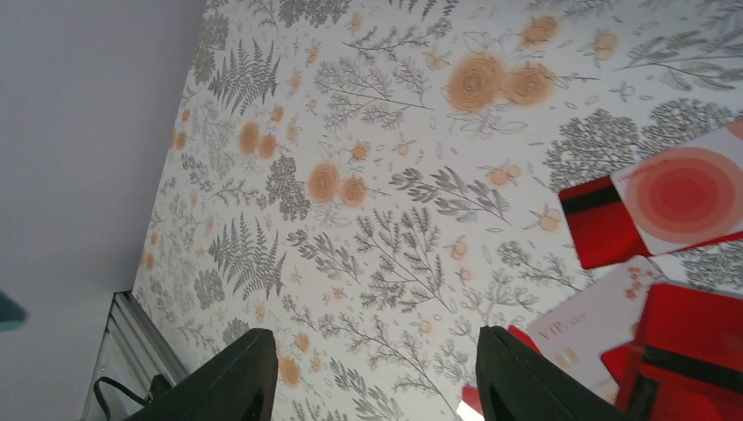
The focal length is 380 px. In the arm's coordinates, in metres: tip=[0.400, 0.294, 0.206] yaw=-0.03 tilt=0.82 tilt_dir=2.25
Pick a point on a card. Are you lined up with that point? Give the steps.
Card: pixel (679, 189)
Where the gripper would land, going straight down: (549, 298)
Error right in the image ≈ 0.074 m
Error up in the image ≈ 0.064 m
Image right, in the arm's axes = (cos(yaw), sin(yaw)) = (cos(-0.03), sin(-0.03)) = (1.000, -0.030)
Image up, in the arm's axes = (-sin(yaw), cos(yaw)) = (0.030, 1.000)
Move = error right × image right + error up × image up = 0.074 × (1.000, -0.030) + 0.064 × (0.030, 1.000) = (0.076, 0.062) m
New position = tip + move = (0.400, 0.294) + (0.076, 0.062) = (0.476, 0.356) m
Distance to move = √(0.076² + 0.062²) = 0.098 m
Lined up (within 0.02 m)? 0.098 ≥ 0.02, so no
